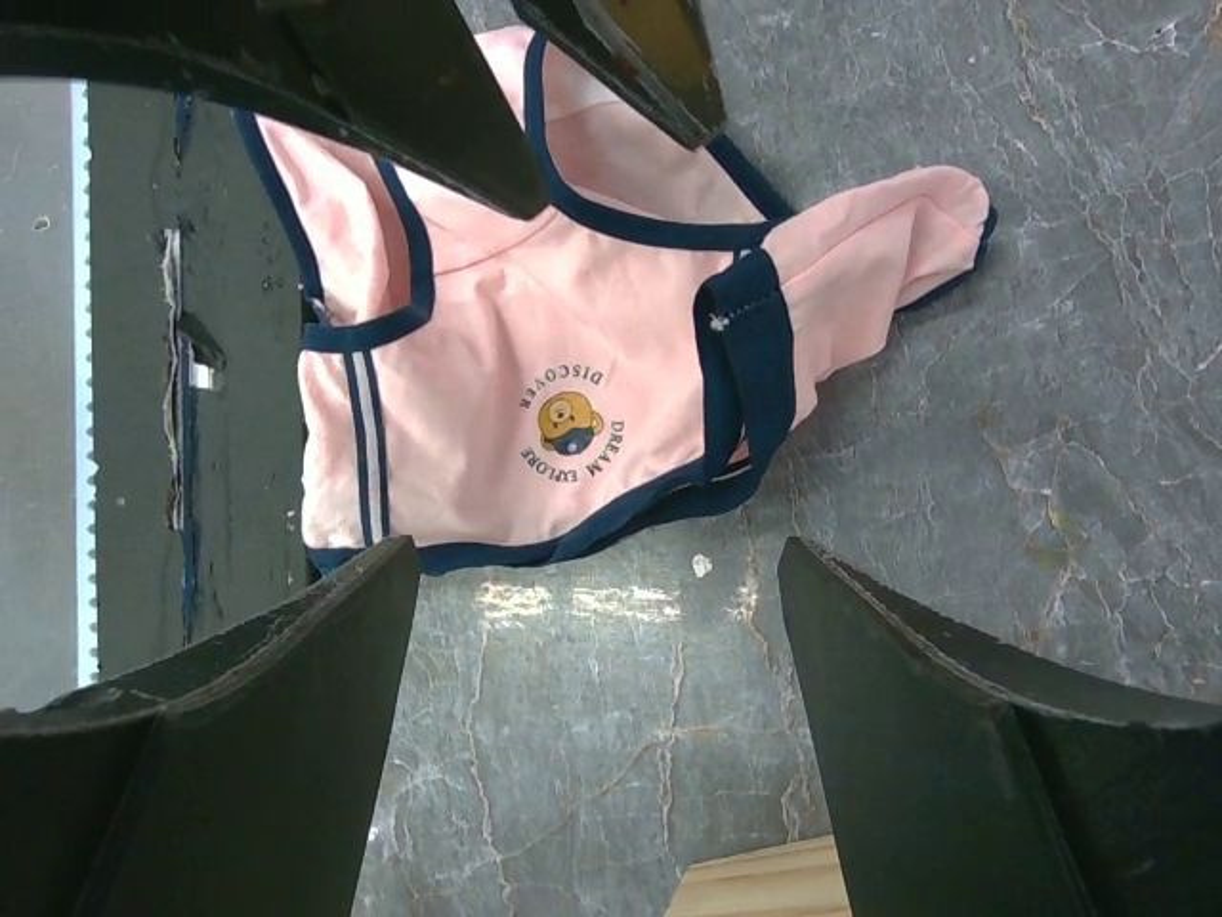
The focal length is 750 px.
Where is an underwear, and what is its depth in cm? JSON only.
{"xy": [558, 383], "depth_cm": 25.6}
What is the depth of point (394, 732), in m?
0.278
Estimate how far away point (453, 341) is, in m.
0.246
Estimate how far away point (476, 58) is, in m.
0.172
